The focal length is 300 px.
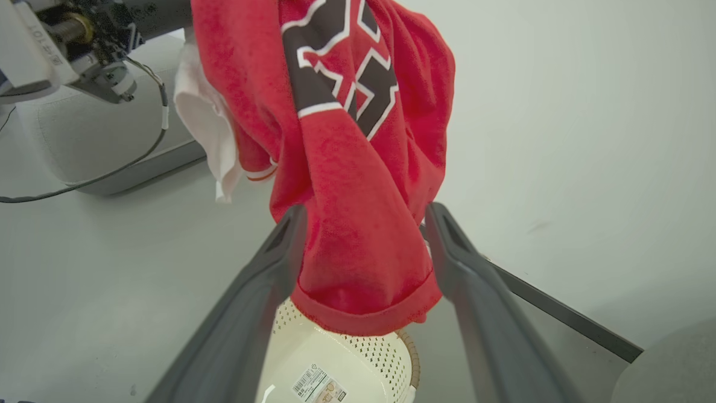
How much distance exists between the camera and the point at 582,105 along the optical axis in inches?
15.91

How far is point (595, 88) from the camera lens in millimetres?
386

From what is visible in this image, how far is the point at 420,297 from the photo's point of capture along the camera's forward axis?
0.13 m

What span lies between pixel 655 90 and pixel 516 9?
0.652 feet

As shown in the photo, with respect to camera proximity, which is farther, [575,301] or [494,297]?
[575,301]

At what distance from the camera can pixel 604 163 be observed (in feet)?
1.35

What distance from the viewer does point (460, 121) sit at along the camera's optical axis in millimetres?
552

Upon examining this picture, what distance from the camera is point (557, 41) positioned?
39.6 cm

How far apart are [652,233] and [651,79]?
203 millimetres

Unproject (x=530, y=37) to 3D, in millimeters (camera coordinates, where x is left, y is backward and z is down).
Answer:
(-240, -417, -227)

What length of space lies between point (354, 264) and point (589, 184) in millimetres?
468

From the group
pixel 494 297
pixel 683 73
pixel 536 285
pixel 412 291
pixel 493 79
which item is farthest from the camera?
pixel 536 285

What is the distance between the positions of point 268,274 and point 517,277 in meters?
0.64

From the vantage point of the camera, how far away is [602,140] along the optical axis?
40.4 centimetres

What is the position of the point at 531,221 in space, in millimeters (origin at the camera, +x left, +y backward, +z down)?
(-304, -530, 36)

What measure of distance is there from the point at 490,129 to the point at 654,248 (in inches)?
11.12

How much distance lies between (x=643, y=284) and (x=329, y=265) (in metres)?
0.54

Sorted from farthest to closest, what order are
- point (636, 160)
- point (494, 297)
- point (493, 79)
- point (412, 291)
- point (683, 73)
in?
point (493, 79) > point (636, 160) > point (683, 73) > point (412, 291) > point (494, 297)

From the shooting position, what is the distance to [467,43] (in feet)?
1.59

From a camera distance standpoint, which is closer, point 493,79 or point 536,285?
point 493,79

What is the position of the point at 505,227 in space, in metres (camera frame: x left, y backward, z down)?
(-0.280, -0.573, 0.049)

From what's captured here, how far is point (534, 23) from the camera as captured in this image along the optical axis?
0.41 meters

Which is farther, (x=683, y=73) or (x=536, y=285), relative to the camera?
(x=536, y=285)
